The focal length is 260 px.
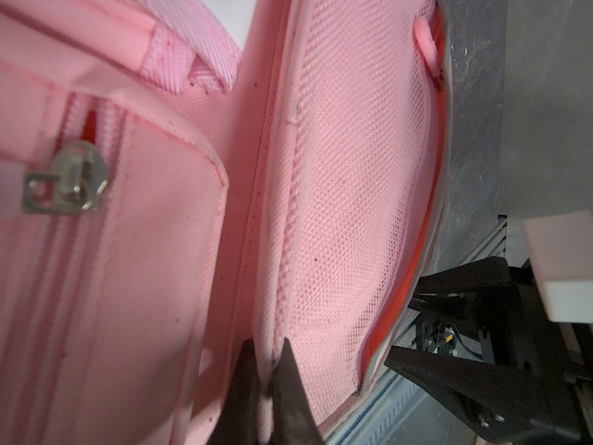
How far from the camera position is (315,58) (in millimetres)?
78

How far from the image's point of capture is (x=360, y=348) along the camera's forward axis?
145mm

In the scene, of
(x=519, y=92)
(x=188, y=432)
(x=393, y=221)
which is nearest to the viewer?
(x=188, y=432)

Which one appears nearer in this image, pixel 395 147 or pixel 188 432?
pixel 188 432

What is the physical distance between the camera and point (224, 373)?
9.0cm

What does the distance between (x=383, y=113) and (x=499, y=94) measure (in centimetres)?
56.4

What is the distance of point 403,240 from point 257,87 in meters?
0.115

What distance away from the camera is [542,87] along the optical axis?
54.7cm

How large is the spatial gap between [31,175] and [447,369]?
20.5 centimetres

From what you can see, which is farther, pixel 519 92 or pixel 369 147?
pixel 519 92

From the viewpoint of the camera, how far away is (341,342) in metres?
0.129

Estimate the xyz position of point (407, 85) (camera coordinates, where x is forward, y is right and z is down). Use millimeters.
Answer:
(134, 55, -64)

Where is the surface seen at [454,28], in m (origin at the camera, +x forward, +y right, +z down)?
(0.375, 0.217, -0.252)

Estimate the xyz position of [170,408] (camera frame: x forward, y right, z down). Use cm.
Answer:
(7.9, -3.9, 5.4)

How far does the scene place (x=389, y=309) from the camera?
158mm

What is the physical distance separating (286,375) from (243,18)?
0.311 ft

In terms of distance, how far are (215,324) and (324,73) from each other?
8.6 centimetres

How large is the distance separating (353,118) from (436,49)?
0.084 m

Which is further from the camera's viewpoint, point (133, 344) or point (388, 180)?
point (388, 180)

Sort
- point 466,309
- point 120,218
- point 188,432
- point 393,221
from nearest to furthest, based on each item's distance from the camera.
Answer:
point 120,218
point 188,432
point 393,221
point 466,309

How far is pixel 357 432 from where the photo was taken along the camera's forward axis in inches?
13.34

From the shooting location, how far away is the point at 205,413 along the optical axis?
0.297 ft

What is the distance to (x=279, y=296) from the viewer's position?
0.081 meters
